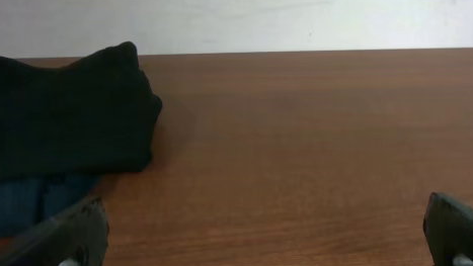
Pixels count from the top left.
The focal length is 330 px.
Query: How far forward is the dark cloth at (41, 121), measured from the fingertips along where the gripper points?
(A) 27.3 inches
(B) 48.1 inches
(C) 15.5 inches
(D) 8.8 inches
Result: (D) 8.8 inches
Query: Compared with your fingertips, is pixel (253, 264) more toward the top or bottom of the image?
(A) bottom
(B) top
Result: (A) bottom
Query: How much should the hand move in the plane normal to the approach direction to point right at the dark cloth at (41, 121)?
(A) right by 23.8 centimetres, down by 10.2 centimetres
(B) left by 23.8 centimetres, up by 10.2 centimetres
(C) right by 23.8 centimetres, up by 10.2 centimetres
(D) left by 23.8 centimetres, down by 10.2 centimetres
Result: (D) left by 23.8 centimetres, down by 10.2 centimetres
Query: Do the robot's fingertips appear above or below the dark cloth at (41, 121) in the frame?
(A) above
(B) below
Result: (B) below
